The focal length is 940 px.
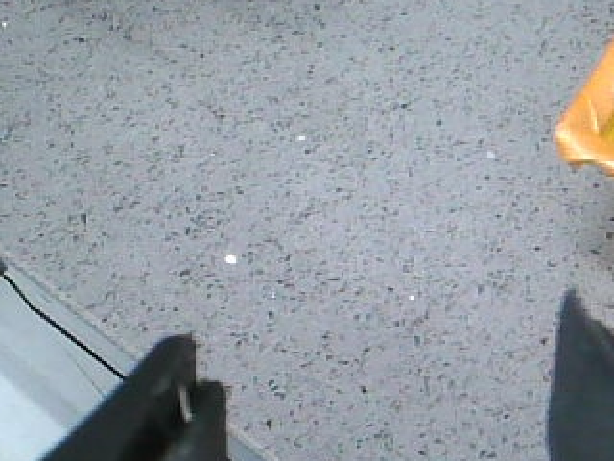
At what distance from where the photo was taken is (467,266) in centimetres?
35.9

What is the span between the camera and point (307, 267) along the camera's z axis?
1.210ft

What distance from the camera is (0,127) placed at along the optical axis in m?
0.428

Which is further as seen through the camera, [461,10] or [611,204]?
[461,10]

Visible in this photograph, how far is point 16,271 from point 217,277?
8.5cm

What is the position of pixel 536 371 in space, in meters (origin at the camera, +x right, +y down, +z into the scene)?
(0.081, 0.049, 0.334)

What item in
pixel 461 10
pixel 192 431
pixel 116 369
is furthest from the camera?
pixel 461 10

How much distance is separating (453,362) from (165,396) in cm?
25.6

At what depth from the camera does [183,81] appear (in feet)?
1.403

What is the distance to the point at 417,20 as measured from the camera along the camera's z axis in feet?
1.405

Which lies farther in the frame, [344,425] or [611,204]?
[611,204]

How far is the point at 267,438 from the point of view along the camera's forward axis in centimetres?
33.6

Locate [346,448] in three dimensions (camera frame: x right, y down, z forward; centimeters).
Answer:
(1.4, 7.3, 33.0)

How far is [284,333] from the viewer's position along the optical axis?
1.167 ft

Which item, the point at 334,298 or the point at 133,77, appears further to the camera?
the point at 133,77

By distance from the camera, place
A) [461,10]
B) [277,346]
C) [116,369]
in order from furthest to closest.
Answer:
[461,10], [116,369], [277,346]

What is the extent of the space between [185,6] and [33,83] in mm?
79

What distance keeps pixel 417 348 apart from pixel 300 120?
117 mm

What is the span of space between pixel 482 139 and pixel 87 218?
0.166 m

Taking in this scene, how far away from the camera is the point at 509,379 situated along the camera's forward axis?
334 millimetres

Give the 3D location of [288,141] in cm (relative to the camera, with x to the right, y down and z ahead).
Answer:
(-0.8, -3.8, 40.2)

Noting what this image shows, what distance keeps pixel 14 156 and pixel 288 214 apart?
5.01 inches

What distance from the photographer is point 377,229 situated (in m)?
0.373
